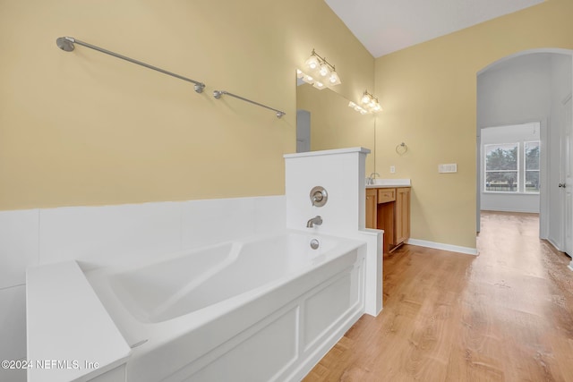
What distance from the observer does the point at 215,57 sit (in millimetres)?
1532

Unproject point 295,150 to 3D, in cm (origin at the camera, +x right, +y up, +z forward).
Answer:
(9, 38, 219)

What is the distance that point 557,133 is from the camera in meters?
3.24

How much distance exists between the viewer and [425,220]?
3240mm

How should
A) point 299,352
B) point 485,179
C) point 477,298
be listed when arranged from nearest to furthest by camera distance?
point 299,352, point 477,298, point 485,179

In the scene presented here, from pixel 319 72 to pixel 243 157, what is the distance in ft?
4.35

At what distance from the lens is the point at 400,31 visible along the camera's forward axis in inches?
119

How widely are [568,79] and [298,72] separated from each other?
3.35 meters

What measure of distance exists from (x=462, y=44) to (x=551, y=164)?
219 centimetres

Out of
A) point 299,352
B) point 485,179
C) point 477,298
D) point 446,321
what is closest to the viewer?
point 299,352

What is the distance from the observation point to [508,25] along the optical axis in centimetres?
266

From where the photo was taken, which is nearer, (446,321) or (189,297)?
(189,297)

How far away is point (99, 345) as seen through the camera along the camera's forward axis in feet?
1.55

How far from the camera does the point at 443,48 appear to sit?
10.1 feet

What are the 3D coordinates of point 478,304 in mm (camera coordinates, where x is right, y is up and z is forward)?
(1388, -822, 1693)

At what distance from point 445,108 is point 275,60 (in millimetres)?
2440

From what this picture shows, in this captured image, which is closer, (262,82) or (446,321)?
(446,321)

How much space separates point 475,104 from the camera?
113 inches

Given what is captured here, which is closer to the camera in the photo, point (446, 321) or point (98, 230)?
point (98, 230)

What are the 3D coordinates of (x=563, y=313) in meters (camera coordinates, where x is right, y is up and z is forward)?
(1.85, -0.82, 1.56)

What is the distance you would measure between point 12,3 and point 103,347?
51.5 inches

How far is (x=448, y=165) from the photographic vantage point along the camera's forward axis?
3.05 m

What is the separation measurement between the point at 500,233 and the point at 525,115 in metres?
1.95
